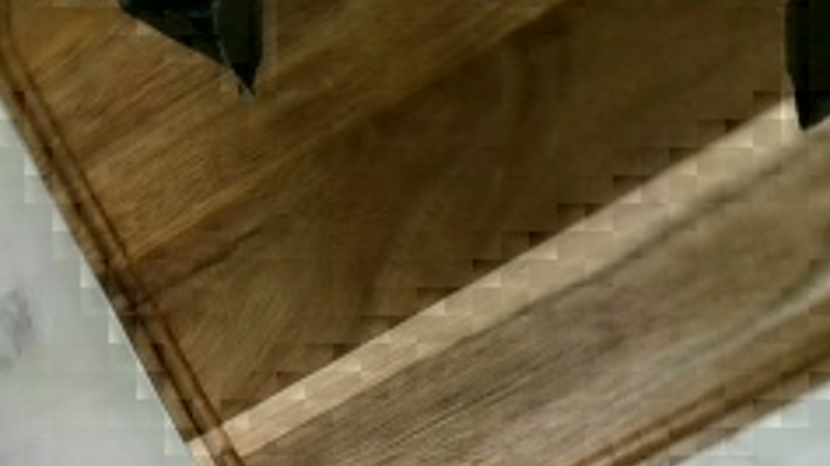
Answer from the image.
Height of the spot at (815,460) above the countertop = 0.0 cm.
